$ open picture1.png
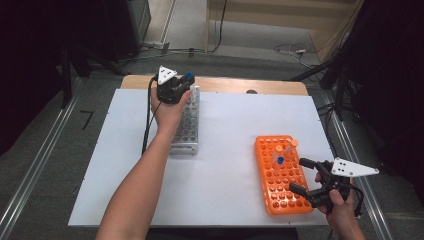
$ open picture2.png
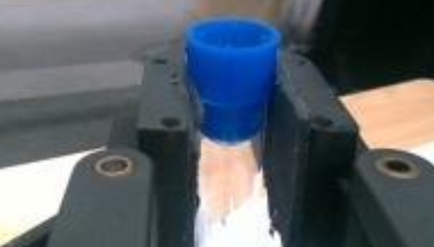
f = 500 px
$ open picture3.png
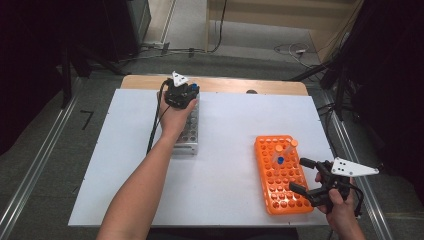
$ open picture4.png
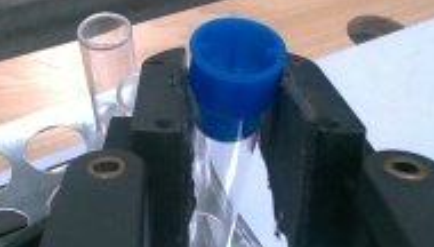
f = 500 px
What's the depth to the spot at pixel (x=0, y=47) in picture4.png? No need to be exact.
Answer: Roughly 4 feet.
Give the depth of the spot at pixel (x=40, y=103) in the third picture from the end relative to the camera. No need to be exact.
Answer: Roughly 5 feet.
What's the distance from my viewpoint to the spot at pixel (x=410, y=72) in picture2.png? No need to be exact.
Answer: Roughly 5 feet.
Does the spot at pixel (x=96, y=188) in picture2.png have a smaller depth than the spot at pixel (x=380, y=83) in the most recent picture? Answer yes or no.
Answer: Yes.
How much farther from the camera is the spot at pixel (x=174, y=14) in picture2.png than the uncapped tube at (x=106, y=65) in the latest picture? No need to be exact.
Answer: 7 feet.
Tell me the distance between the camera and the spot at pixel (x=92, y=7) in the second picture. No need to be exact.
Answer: Roughly 7 feet.
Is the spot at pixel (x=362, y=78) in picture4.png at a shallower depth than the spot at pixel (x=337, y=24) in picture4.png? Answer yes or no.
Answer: Yes.
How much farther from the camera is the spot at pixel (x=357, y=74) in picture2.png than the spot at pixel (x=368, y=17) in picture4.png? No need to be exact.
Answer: 4 feet.
